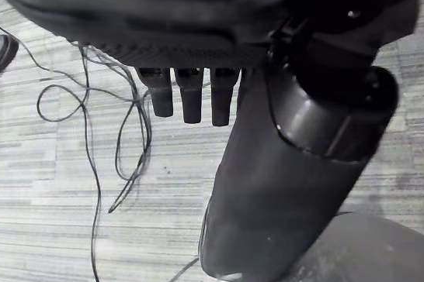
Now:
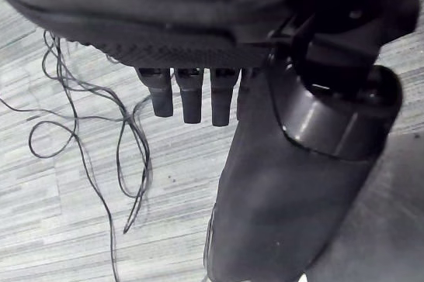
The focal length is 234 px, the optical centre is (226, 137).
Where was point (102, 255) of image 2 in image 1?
[83, 228]
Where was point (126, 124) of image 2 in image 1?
[135, 106]
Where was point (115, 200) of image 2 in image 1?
[107, 178]
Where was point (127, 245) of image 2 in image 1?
[110, 224]
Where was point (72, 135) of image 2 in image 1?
[80, 105]
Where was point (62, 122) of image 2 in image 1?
[73, 90]
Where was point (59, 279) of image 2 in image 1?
[38, 241]
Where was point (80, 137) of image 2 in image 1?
[87, 108]
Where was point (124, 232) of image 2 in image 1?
[109, 211]
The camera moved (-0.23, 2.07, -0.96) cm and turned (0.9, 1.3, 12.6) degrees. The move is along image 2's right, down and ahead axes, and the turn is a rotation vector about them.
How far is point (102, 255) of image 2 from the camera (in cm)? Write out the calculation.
Same point in image 1: (83, 228)
Lens distortion: small
With the camera's turn undone = (83, 228) rotated by (-0.9, -1.3, -12.6) degrees = (99, 264)
Disparity in y = 264 - 255 = 9 px, too small to triangulate
Depth by eye ≈ 68.3 cm
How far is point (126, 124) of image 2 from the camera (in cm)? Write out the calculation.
Same point in image 1: (135, 106)
Lens distortion: small
With the camera's turn undone = (135, 106) rotated by (-0.9, -1.3, -12.6) degrees = (125, 131)
Disparity in y = 131 - 124 = 7 px, too small to triangulate
Depth by eye ≈ 70.2 cm
